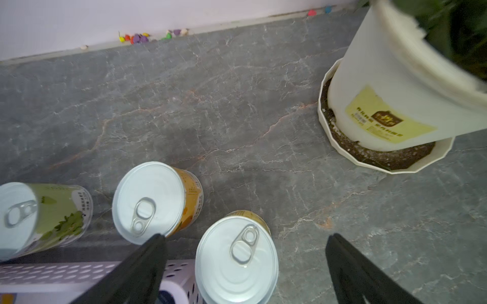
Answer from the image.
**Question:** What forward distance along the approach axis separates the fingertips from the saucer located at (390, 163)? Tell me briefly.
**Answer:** Approximately 12.3 cm.

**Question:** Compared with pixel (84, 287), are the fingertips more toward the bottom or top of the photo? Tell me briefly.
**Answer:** The fingertips are nearer the top of the photo than pixel (84, 287).

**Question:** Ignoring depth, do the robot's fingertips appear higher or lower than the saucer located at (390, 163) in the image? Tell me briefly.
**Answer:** In the image, the robot's fingertips appear lower than the saucer located at (390, 163).

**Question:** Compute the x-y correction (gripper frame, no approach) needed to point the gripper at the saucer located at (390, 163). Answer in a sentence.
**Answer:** Move the gripper 18.2 cm right and 2.5 cm down.

